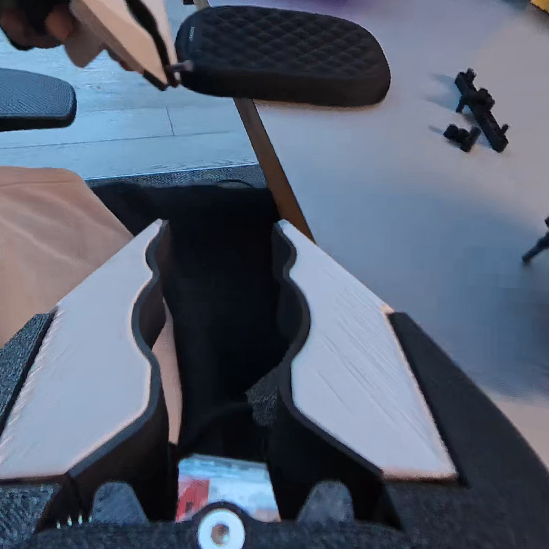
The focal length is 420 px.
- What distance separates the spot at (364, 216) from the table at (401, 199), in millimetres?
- approximately 35 mm
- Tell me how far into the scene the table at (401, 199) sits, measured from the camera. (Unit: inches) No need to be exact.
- approximately 11 in
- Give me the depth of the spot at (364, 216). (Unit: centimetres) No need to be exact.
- approximately 27 cm
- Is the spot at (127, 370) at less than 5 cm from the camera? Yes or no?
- no
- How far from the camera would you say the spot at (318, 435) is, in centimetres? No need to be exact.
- approximately 7 cm
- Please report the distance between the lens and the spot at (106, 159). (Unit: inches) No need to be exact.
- approximately 50 in
